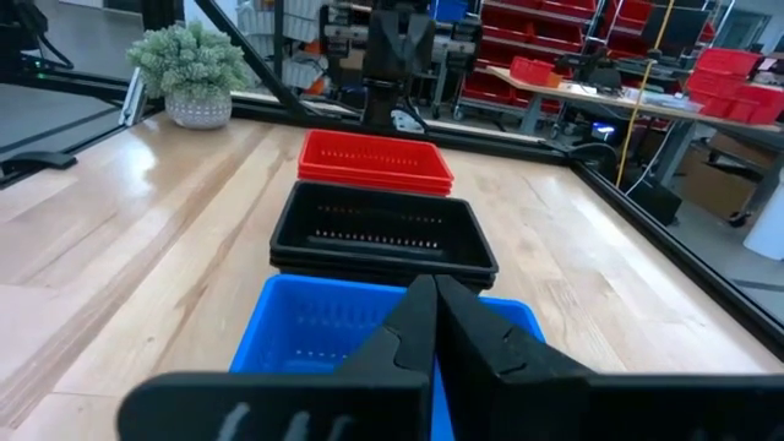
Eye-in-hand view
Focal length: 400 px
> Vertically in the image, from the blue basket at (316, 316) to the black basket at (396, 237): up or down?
up
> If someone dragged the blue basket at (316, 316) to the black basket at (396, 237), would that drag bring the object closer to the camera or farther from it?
farther
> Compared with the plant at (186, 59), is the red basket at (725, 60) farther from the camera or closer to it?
farther
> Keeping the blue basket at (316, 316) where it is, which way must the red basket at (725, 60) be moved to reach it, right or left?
left
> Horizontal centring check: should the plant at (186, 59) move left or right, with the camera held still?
right
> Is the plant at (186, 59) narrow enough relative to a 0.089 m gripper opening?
nope
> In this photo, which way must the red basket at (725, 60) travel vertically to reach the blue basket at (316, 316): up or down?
down
